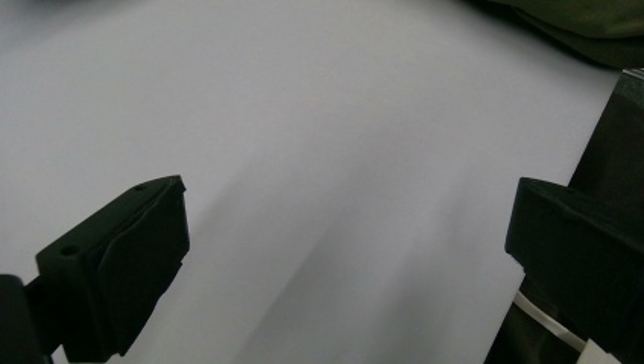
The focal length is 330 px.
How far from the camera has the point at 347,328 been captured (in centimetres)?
13.4

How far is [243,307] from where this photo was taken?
0.453ft

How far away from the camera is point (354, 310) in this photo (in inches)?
5.37

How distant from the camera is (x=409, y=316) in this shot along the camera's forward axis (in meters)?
0.135

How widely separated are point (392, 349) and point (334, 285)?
33 mm

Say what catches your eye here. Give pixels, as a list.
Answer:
- pale counter (304, 114)

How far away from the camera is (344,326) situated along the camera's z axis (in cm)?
13.4

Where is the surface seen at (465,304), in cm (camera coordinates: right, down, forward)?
(5.9, 5.0, 13.5)

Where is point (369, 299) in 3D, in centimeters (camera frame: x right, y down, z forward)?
(2.0, 4.9, 13.8)

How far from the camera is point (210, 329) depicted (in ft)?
0.443

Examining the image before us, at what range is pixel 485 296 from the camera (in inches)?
5.37

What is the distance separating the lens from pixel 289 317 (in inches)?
5.34
